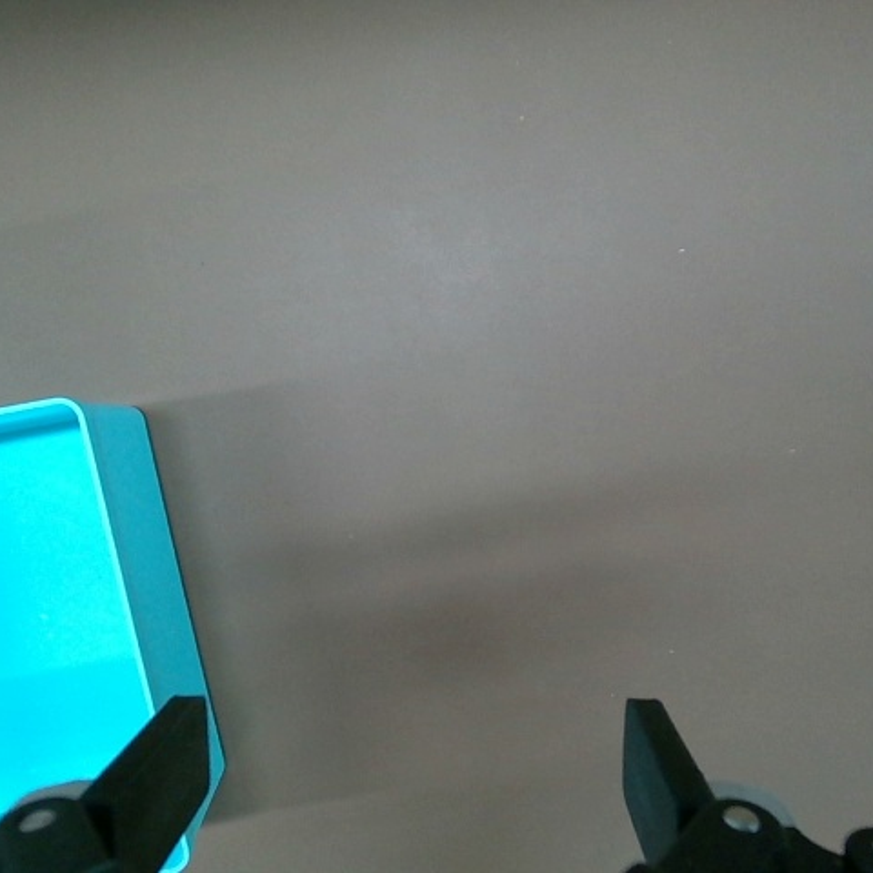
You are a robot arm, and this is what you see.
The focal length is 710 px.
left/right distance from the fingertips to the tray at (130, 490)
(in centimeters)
Should be 21.4 cm to the left.
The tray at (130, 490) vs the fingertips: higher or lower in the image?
The tray at (130, 490) is higher in the image.
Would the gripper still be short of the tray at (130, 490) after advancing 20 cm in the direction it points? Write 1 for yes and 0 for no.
1
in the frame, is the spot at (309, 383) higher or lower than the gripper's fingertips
In the frame, the spot at (309, 383) appears higher than the gripper's fingertips.
